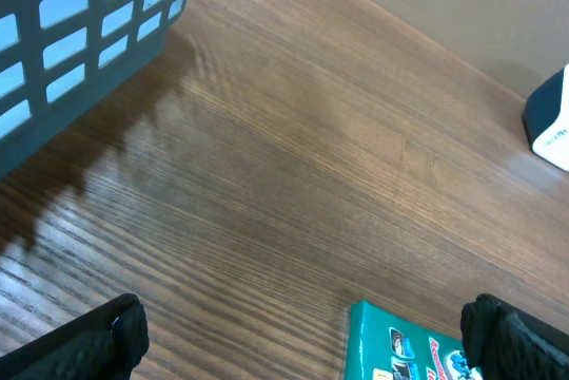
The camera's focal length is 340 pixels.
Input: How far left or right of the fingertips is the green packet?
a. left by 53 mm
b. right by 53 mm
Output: b
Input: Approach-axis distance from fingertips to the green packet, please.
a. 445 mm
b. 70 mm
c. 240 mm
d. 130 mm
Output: b
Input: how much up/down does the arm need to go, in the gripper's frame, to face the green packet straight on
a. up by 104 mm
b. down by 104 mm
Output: b
